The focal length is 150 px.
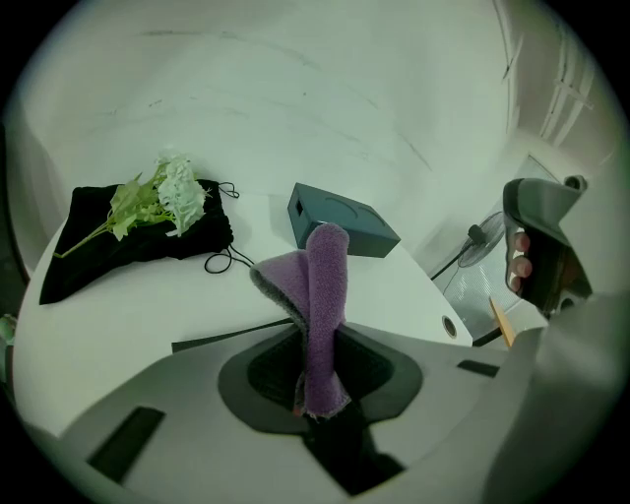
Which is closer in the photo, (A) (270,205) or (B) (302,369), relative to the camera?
(B) (302,369)

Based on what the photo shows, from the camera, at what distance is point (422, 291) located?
0.347 m

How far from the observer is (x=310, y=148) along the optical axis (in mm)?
317

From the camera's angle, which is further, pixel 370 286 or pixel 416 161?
pixel 416 161

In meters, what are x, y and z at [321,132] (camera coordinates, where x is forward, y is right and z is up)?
(0.295, 0.013, 0.284)

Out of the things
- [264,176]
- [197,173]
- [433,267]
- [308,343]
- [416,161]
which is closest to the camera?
[308,343]

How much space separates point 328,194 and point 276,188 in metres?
0.138

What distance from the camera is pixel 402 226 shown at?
2.825 feet

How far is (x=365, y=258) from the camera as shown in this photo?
341 millimetres

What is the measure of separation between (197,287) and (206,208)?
5.51 inches

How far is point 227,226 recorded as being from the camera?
7.01 inches

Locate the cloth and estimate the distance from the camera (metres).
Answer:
(320, 294), 0.094 metres

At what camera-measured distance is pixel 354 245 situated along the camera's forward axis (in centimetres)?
30.3

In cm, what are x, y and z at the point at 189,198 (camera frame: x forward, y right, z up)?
(15.3, -16.4, 7.0)

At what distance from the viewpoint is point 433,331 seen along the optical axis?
25.4 centimetres

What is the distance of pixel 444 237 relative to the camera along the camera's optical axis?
1.507m

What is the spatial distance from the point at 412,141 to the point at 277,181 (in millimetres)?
502

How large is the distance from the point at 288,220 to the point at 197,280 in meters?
0.215

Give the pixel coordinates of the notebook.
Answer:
(190, 344)
